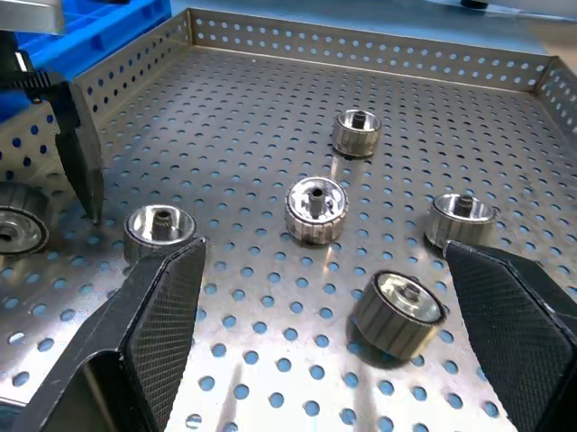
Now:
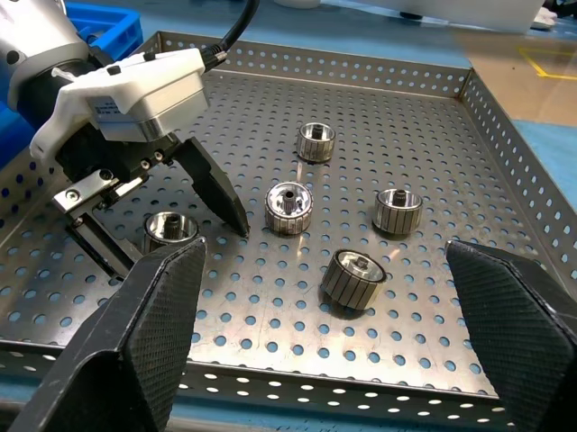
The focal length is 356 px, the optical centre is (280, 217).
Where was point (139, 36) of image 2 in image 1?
[167, 12]
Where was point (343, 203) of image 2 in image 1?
[387, 209]
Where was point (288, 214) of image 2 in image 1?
[315, 218]
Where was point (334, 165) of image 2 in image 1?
[378, 162]
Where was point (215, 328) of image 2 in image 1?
[204, 365]
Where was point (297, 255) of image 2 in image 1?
[322, 272]
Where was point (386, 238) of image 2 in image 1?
[441, 258]
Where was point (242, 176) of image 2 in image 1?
[263, 169]
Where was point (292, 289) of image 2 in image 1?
[312, 318]
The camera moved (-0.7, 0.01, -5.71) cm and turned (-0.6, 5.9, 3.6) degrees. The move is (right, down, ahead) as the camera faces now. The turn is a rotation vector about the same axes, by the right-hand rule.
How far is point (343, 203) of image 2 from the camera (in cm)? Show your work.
In image 1: (387, 209)
Lens distortion: small
With the camera's turn undone = (387, 209) rotated by (0.6, -5.9, -3.6) degrees = (347, 200)
Shift in x = 347 - 343 = 4 px, too small to triangulate
Depth by eye ≈ 29.7 cm
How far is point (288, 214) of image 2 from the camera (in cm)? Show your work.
In image 1: (315, 218)
Lens distortion: small
With the camera's turn undone = (315, 218) rotated by (0.6, -5.9, -3.6) degrees = (278, 213)
Shift in x = 278 - 288 = -10 px
Pixels from centre = 278 - 280 = -2 px
Depth = (focal length × move right - pixels from centre × move ahead) / shift = (356 × (-0.7) - (-2) × (-5.71)) / (-10) = (-249.2 - 11.42) / (-10) = -260.62 / (-10) = 26.1 cm
